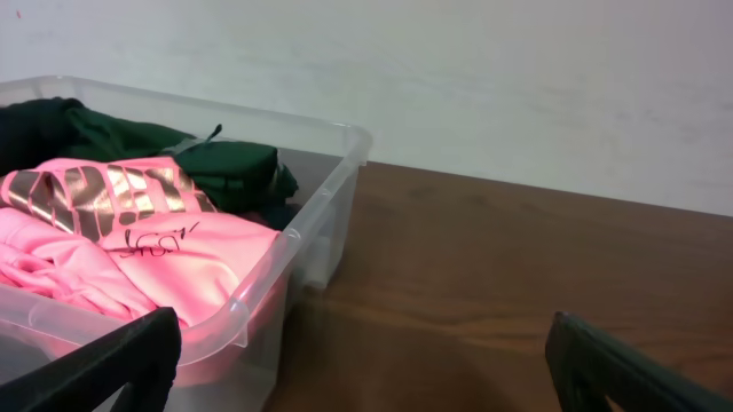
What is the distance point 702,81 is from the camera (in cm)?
49.2

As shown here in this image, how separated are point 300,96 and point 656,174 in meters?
0.562

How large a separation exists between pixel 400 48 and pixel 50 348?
51.5cm

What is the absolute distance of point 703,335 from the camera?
345 mm

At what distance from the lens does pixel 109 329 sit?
14.2cm

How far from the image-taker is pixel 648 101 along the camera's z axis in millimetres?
514

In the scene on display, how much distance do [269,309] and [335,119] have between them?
1.487 feet

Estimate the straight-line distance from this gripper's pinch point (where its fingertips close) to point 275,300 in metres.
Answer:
0.117

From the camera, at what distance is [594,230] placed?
0.496m

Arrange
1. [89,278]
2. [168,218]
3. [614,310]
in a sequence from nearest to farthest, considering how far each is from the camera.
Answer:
[89,278]
[168,218]
[614,310]

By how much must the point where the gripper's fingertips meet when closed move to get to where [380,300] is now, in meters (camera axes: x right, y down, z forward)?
(0.017, 0.055, 0.253)

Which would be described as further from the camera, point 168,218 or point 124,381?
point 168,218

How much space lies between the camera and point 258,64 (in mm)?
585

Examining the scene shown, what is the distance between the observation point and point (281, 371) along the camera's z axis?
0.276 m

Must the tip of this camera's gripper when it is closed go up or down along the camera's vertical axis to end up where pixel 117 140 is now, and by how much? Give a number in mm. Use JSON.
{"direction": "up", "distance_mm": 84}

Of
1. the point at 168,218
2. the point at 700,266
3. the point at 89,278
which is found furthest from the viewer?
the point at 700,266

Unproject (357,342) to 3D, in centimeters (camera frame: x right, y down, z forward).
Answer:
(-0.4, 11.3, 30.4)

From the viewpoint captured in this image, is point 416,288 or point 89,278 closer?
point 89,278

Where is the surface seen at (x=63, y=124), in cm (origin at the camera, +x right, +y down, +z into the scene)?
(-22.3, -6.0, 27.3)

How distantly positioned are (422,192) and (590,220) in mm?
237

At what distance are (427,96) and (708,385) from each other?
44.5 cm

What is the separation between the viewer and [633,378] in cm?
6.9

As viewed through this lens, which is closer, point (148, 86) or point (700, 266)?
point (700, 266)

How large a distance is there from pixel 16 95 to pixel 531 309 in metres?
0.563

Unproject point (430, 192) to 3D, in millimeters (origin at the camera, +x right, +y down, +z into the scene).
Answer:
(98, -17, 548)

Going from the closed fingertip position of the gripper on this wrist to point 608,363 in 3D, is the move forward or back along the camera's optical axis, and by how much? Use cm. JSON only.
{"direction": "back", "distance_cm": 2.0}

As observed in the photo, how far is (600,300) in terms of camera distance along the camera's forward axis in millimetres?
376
